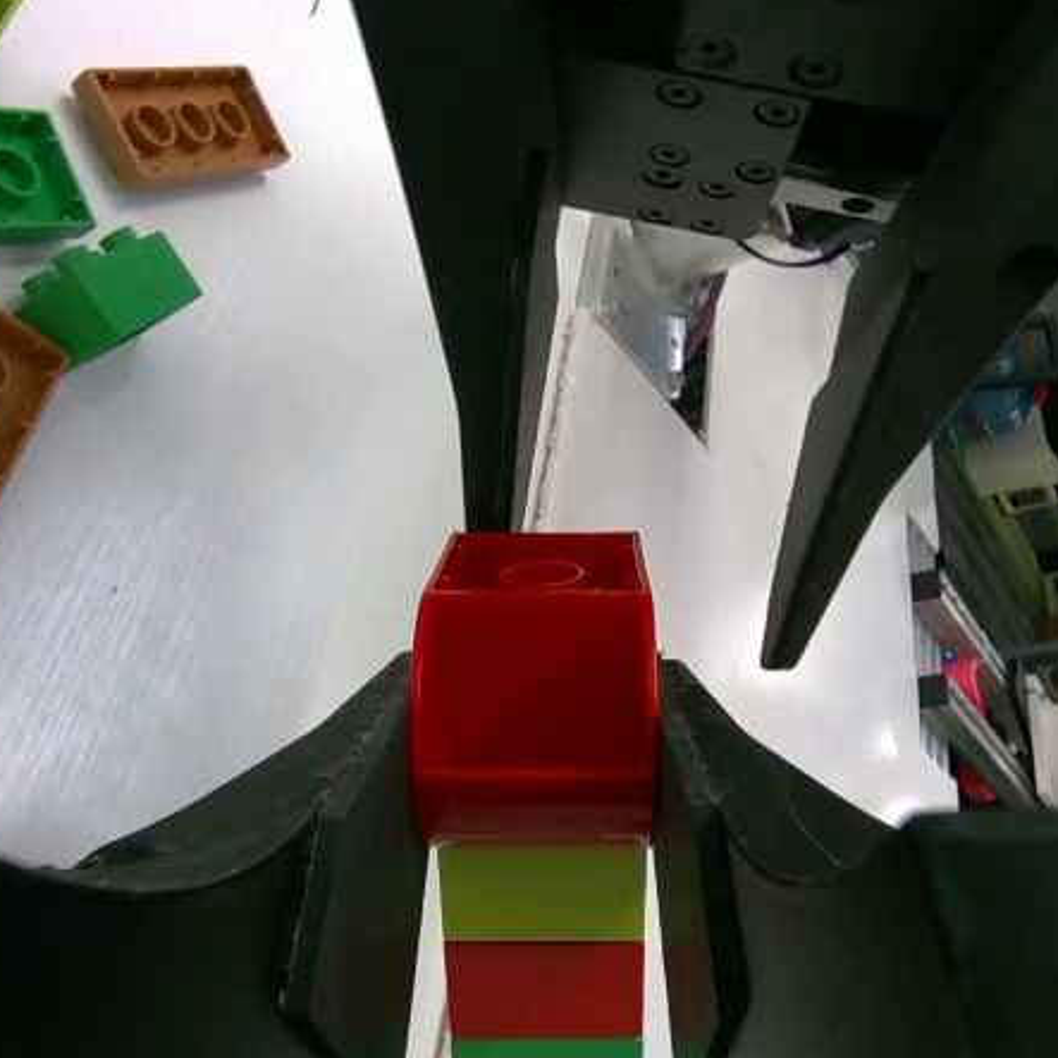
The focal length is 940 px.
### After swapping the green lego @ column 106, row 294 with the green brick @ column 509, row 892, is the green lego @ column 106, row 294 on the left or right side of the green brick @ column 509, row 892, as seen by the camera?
right

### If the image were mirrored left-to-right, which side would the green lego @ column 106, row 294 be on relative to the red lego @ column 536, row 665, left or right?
right

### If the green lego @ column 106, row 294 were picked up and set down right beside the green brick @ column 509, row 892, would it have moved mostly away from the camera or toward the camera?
toward the camera

